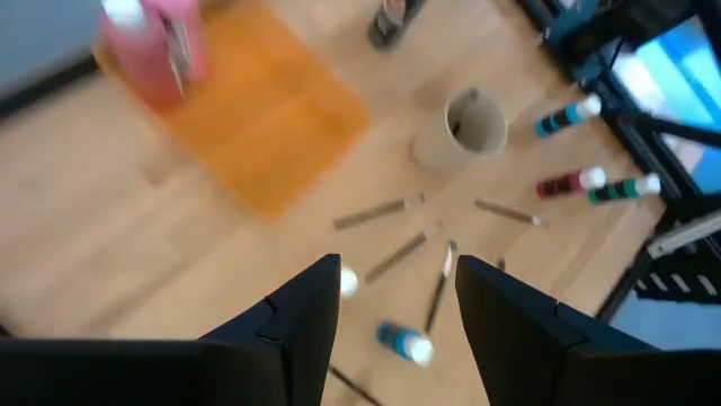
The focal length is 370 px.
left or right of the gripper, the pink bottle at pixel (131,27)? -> left
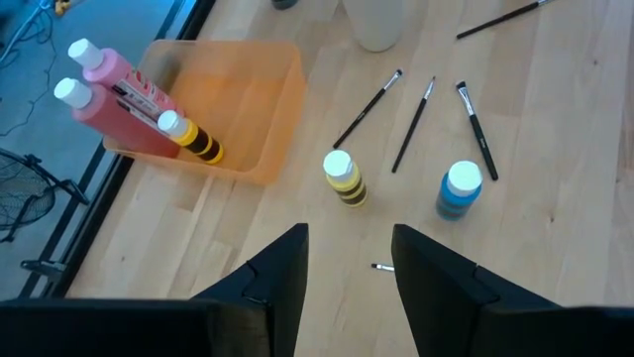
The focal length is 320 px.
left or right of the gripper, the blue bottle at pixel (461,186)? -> right
